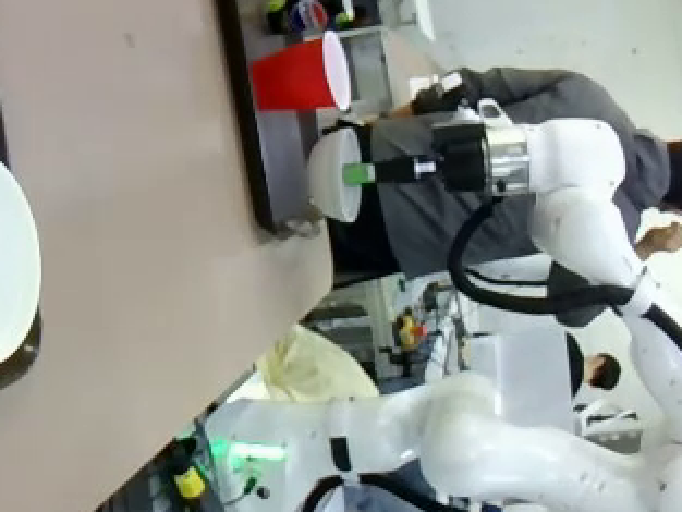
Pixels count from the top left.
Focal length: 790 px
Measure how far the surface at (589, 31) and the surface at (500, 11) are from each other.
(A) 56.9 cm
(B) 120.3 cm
A

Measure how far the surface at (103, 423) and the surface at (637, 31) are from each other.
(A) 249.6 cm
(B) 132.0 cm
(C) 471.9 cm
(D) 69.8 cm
C

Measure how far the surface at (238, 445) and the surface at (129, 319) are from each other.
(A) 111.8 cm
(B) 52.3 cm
B

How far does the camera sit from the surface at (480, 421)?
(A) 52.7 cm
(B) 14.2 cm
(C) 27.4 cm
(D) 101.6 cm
D

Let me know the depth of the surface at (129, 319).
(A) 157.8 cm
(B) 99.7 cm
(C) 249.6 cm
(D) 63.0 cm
D

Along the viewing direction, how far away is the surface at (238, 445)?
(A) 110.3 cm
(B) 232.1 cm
A

